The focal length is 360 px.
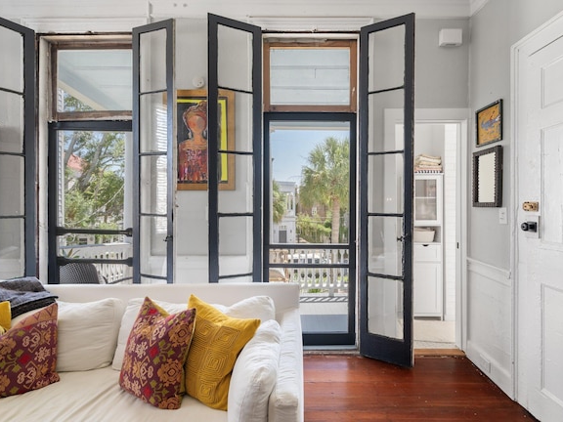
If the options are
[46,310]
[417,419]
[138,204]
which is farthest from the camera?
[138,204]

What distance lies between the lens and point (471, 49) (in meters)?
2.97

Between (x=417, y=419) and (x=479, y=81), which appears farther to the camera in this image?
(x=479, y=81)

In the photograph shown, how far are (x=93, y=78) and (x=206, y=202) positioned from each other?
149 centimetres

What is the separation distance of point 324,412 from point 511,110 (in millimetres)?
2309

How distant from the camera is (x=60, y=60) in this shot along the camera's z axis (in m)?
3.19

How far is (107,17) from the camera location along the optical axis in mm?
3053

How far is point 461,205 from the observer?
3056mm

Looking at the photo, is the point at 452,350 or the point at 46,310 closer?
the point at 46,310

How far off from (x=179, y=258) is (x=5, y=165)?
4.99 ft

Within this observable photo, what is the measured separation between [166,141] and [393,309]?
2.25 metres

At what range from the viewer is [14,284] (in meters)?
2.11

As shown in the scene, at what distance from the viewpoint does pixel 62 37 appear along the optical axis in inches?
123

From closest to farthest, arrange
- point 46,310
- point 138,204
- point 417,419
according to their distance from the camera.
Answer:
1. point 46,310
2. point 417,419
3. point 138,204

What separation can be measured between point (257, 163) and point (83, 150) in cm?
162

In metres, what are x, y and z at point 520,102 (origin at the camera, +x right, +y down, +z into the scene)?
(1.56, -0.71, 2.34)

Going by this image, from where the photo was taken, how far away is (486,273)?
2.74 metres

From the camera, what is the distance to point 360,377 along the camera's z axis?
8.64 ft

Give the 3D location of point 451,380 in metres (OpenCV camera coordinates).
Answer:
(1.23, 1.23, 2.60)

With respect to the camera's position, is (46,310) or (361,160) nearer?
(46,310)

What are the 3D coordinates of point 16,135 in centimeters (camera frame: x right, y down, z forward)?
(-210, -60, 287)

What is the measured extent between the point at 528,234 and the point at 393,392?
135 cm

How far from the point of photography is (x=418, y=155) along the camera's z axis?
13.5 ft
